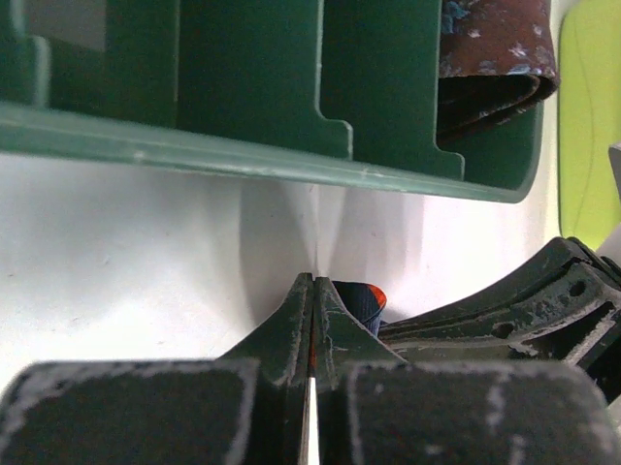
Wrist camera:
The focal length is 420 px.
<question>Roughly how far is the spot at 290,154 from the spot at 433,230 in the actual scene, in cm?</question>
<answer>24 cm or so.</answer>
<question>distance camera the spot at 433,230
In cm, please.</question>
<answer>Its depth is about 29 cm.</answer>
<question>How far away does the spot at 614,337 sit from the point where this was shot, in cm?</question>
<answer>15 cm or so.</answer>
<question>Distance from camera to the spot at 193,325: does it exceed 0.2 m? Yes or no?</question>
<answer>no</answer>
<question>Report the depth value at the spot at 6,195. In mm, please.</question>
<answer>The spot at 6,195 sits about 113 mm away.</answer>
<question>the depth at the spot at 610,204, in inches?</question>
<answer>Its depth is about 19 in.</answer>
